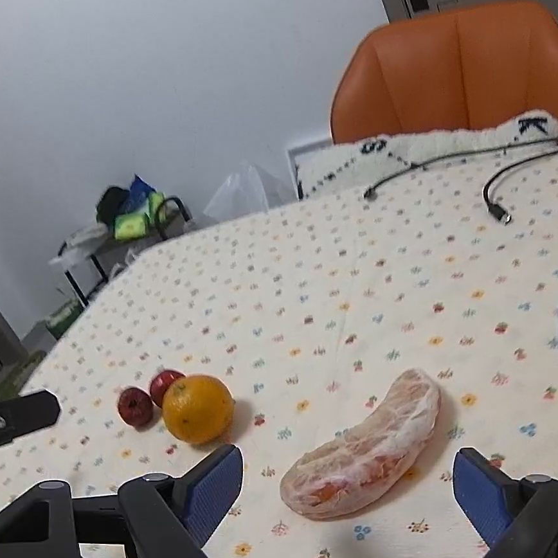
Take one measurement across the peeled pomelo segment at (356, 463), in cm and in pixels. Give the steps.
Real span ~ 8.1 cm
Endpoints: (296, 513), (440, 395)
Span in the image = sqrt((440 - 296)**2 + (513 - 395)**2) = 186 px
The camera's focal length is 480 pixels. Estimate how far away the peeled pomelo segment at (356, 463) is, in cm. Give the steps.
Depth = focal length * real span / span in the image = 480 * 8.1 / 186 = 20.9 cm
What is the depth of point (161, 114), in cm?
162.7
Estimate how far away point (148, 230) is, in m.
1.722
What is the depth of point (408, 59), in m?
0.758
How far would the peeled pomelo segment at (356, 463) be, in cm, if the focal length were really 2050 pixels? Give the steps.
Depth = focal length * real span / span in the image = 2050 * 8.1 / 186 = 89.3 cm
